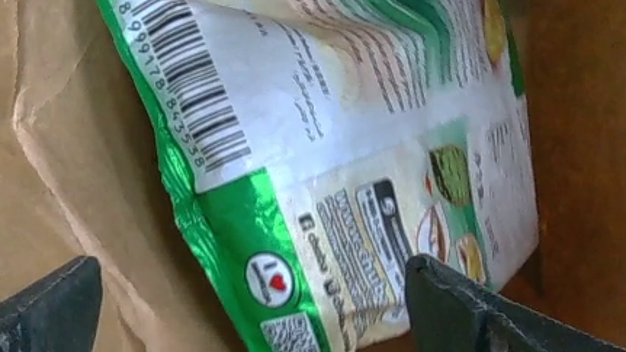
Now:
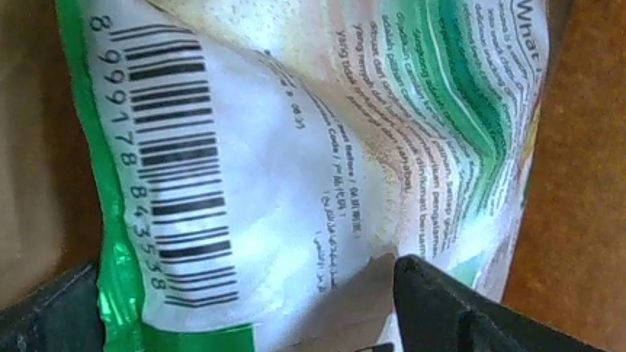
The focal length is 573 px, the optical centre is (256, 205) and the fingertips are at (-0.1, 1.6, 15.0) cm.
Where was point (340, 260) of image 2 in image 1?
[319, 116]
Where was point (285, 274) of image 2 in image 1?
[280, 130]
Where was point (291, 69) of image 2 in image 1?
[262, 15]
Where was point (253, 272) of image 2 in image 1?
[257, 132]
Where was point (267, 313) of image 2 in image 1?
[275, 158]
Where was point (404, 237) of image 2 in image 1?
[369, 96]
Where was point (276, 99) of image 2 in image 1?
[243, 21]
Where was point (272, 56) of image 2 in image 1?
[247, 11]
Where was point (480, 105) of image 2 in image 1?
[417, 5]
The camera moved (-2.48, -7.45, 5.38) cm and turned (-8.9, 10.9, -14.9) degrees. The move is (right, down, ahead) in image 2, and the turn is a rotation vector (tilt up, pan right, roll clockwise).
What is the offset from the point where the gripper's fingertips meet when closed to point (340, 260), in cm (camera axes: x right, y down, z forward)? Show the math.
In image 1: (319, 116)
Lens distortion: small
Corrected for the turn = (319, 116) rotated by (8.9, -10.9, 14.9) degrees = (244, 29)
Parallax in y = 29 − 260 = -231 px
Pixels from centre = 29 − 205 = -176 px
Depth = (focal length × move down − pixels from centre × move ahead) / parallax = (573 × (-7.45) − (-176) × 5.38) / (-231) = (-4268.85 − (-946.88)) / (-231) = -3321.97 / (-231) = 14.4 cm
Right of the camera = (x − centre x) × depth / focal length = (340 − 256) × 14.4 / 573 = 2.1 cm
Down from the camera = (y − centre y) × depth / focal length = (260 − 205) × 14.4 / 573 = 1.4 cm
From the fingertips = (right, down, depth) − fingertips = (2.1, 1.4, 14.4) − (-0.1, 1.6, 15.0) = (2.2, -0.2, -0.6) cm
Is that point where the fingertips would close? maybe
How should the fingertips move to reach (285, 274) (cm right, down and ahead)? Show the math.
In image 1: (280, 130)
Lens distortion: small
Corrected for the turn = (280, 130) rotated by (8.9, -10.9, 14.9) degrees = (202, 31)
Parallax in y = 31 − 274 = -243 px
Pixels from centre = 31 − 205 = -174 px
Depth = (focal length × move down − pixels from centre × move ahead) / parallax = (573 × (-7.45) − (-174) × 5.38) / (-243) = (-4268.85 − (-936.12)) / (-243) = -3332.73 / (-243) = 13.7 cm
Right of the camera = (x − centre x) × depth / focal length = (285 − 256) × 13.7 / 573 = 0.7 cm
Down from the camera = (y − centre y) × depth / focal length = (274 − 205) × 13.7 / 573 = 1.6 cm
From the fingertips = (right, down, depth) − fingertips = (0.7, 1.6, 13.7) − (-0.1, 1.6, 15.0) = (0.8, 0.0, -1.3) cm
Is that point where the fingertips would close? yes
